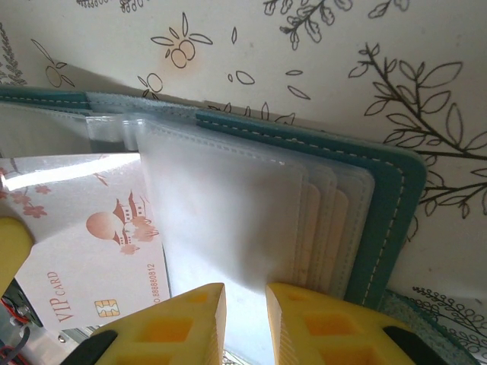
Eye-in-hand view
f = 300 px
Does the pale pink credit card at pixel <93, 270> lie on the left-hand or right-hand side of the gripper?
left
how far do the fingers have to go forward to get to the pale pink credit card at pixel <93, 270>
In inches, please.
0.7
